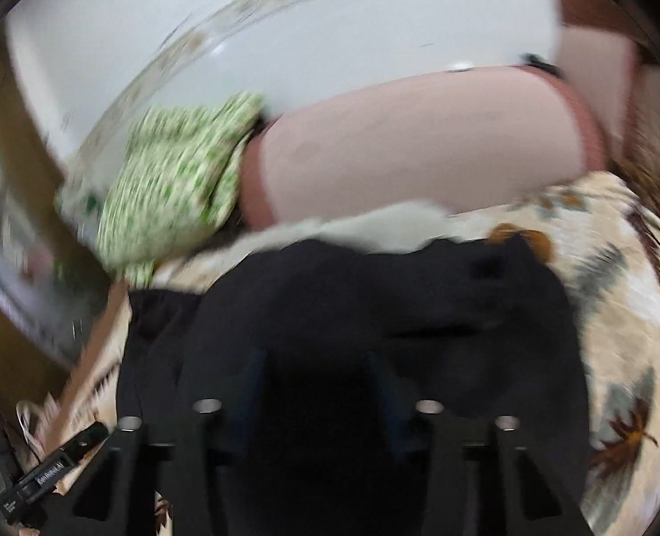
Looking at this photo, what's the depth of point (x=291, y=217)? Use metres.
Its depth is about 0.509 metres.

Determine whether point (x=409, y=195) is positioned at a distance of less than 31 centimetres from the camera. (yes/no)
No

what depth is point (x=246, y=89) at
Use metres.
Somewhere near 0.600 metres.

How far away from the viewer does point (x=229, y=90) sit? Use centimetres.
60.3 centimetres or so.

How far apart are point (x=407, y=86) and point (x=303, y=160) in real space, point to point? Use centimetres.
I'd say 26.0 centimetres.

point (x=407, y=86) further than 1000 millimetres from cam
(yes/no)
No

